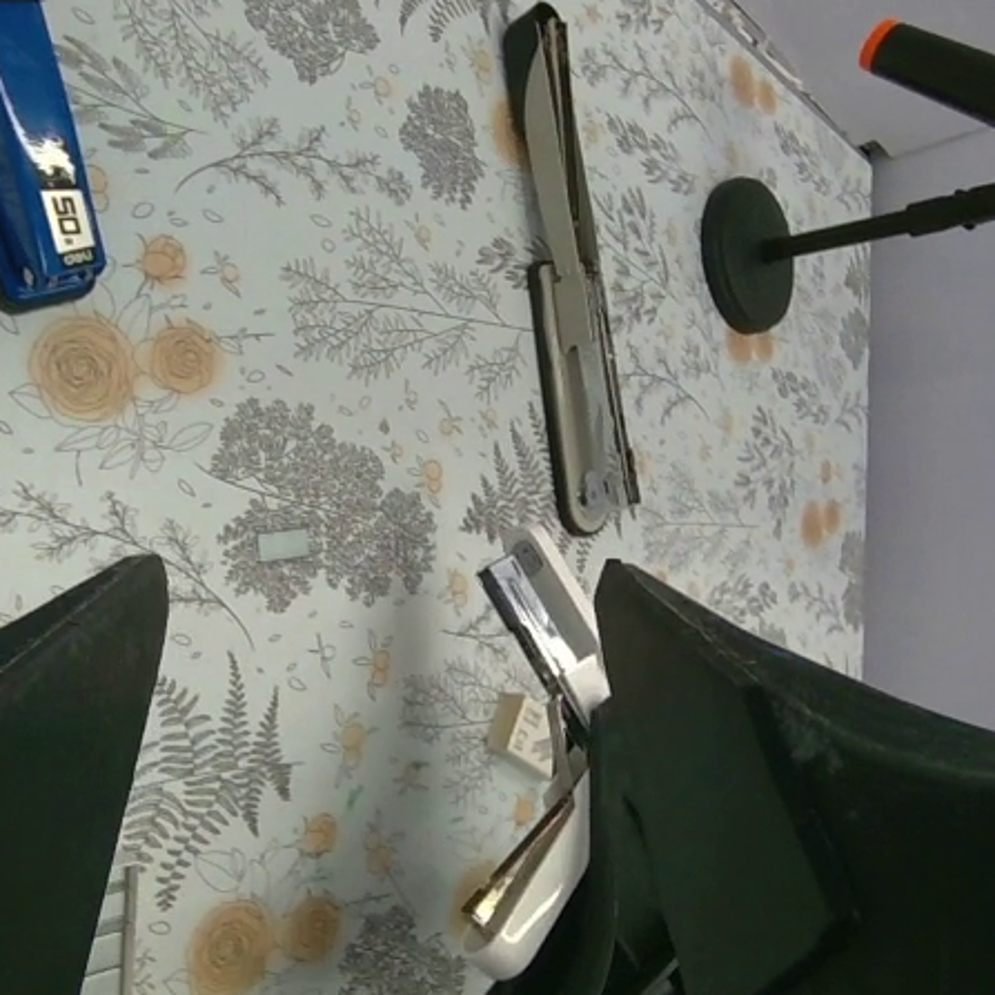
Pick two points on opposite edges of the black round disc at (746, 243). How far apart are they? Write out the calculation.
True size ~ 11.2 cm
Edges: (746, 179), (746, 332)
Apparent size = 332 - 179 = 153 px
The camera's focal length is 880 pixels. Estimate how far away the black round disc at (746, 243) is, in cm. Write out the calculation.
Depth = focal length * true size / apparent size = 880 * 11.2 / 153 = 64.4 cm
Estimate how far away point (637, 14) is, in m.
0.571
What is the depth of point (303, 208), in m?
0.388
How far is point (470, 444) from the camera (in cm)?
45.2
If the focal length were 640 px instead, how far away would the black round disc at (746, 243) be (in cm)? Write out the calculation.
Depth = focal length * true size / apparent size = 640 * 11.2 / 153 = 46.8 cm
